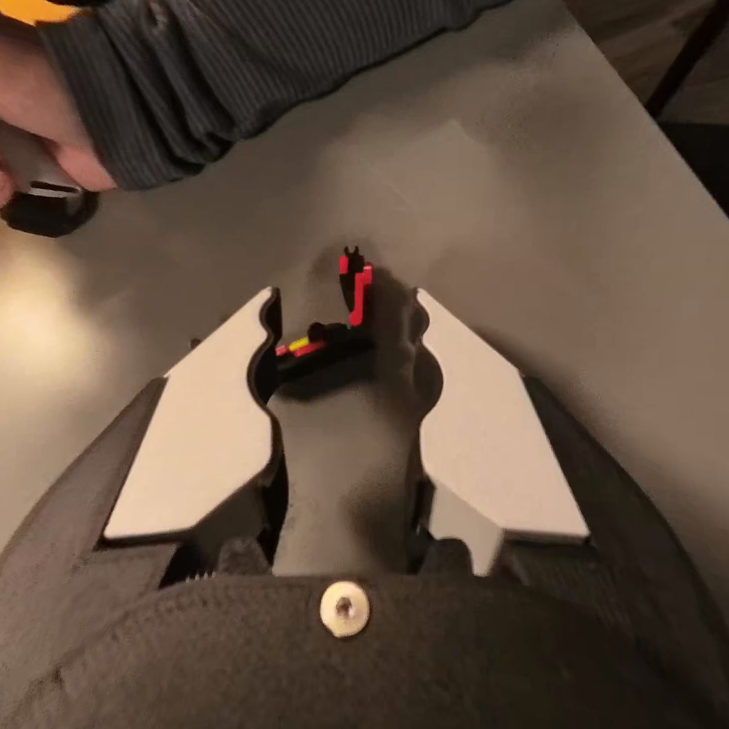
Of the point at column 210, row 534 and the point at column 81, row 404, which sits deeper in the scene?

point at column 81, row 404

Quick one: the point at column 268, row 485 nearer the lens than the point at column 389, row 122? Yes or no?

Yes

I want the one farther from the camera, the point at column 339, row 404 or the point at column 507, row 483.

point at column 339, row 404

